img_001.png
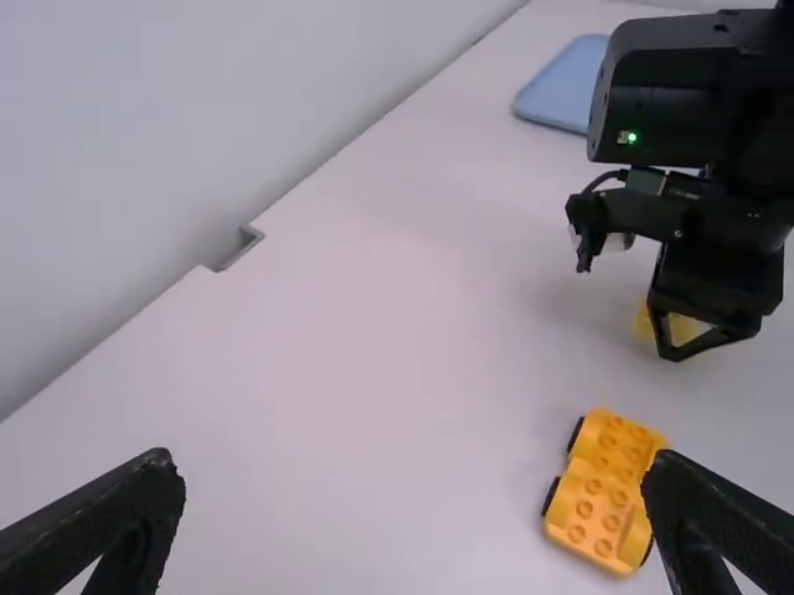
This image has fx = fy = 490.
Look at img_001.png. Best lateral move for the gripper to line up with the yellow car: right.
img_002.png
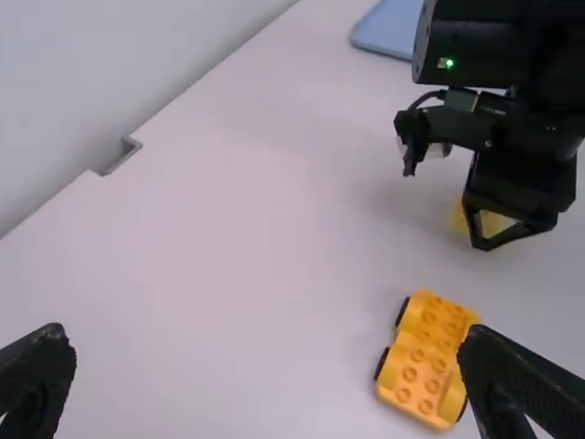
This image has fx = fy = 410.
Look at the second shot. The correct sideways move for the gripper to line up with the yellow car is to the right.
